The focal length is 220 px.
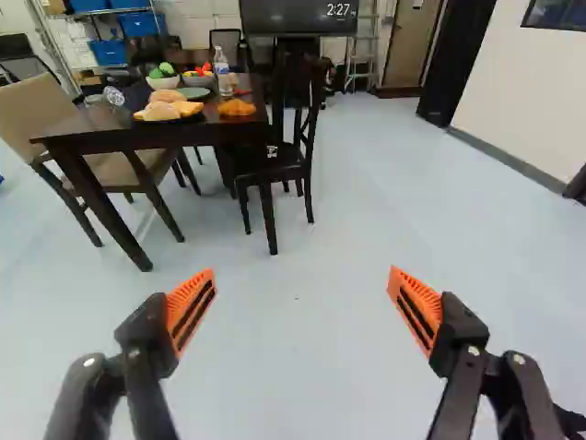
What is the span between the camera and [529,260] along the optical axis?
1.145m

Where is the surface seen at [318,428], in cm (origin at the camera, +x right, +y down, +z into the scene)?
(8.0, 66.9, 67.2)

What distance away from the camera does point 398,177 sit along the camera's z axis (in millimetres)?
1883

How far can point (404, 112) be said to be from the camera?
3.458 m

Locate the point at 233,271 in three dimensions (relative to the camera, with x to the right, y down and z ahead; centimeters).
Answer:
(-30.8, 26.8, 115.0)

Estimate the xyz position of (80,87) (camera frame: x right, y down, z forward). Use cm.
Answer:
(-333.0, -208.0, 355.7)

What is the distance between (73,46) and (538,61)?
18.110 ft

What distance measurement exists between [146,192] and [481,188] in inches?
91.17

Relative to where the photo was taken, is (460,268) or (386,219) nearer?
(460,268)

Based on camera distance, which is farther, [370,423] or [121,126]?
[121,126]

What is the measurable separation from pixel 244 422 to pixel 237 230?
0.938 m

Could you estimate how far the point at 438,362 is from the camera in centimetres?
11.2

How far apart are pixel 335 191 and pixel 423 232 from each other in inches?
26.81

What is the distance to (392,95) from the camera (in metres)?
4.204

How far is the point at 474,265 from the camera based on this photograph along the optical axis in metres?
1.140

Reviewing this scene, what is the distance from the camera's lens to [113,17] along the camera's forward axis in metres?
3.357

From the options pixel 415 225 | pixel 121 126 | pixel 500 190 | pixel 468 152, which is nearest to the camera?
pixel 121 126

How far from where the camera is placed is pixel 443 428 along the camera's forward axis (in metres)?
0.072

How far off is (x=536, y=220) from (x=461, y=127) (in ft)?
5.136

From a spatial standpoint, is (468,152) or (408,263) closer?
(408,263)

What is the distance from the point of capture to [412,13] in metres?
3.911

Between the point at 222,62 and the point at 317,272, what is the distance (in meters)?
1.069

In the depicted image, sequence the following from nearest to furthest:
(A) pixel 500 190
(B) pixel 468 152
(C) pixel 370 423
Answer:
(C) pixel 370 423, (A) pixel 500 190, (B) pixel 468 152
